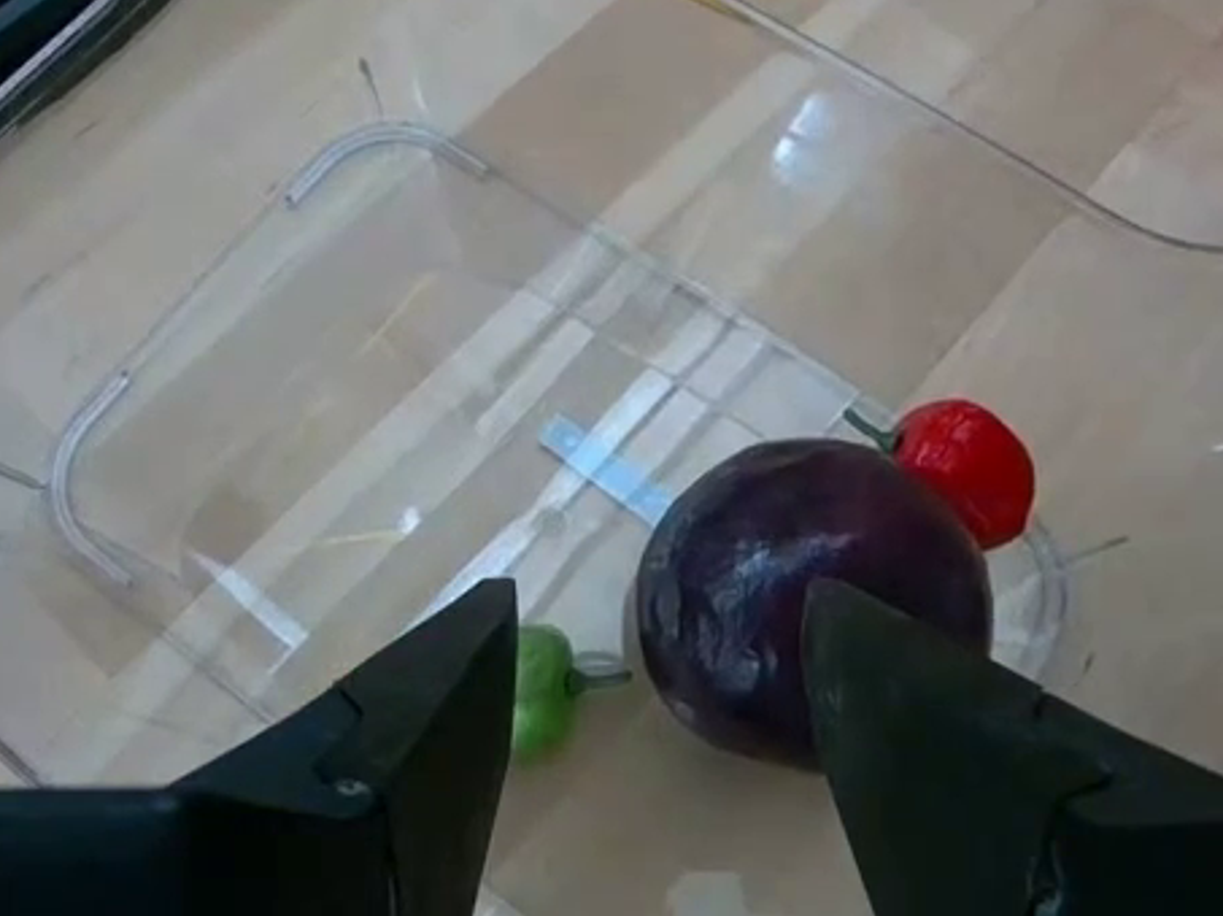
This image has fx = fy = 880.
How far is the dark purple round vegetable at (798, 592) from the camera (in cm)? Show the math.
Actual span ≈ 6.2 cm
Edge pixels: (659, 687), (937, 500)
Apparent span = √((937 − 659)² + (687 − 500)²) = 335 px
Depth = focal length × actual span / apparent span = 880 × 6.2 / 335 = 16.3 cm
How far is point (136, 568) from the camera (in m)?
0.21
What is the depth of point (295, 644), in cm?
20.4
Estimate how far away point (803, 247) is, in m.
0.24
